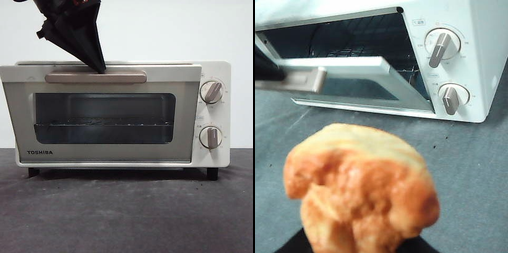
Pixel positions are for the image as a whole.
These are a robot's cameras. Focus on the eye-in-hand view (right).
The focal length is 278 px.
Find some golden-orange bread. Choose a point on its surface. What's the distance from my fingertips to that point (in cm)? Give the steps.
Where the fingertips would meet: at (356, 214), depth ≈ 12.3 cm
Golden-orange bread: at (359, 192), depth ≈ 7.7 cm
Ahead = object depth − fingertip depth = 7.7 − 12.3 = -4.6 cm
Right of the fingertips ≈ 0.0 cm
Down from the fingertips ≈ -1.7 cm
Distance = √(ahead² + right² + down²) = √((-4.6)² + 0.0² + (-1.7)²) = 4.9 cm
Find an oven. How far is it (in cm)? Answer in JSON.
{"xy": [489, 56], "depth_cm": 31.2}
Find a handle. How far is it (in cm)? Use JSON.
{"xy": [303, 81], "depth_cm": 36.5}
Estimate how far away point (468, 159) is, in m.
0.368
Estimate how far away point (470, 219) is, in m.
0.324
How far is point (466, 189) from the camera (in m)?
0.346
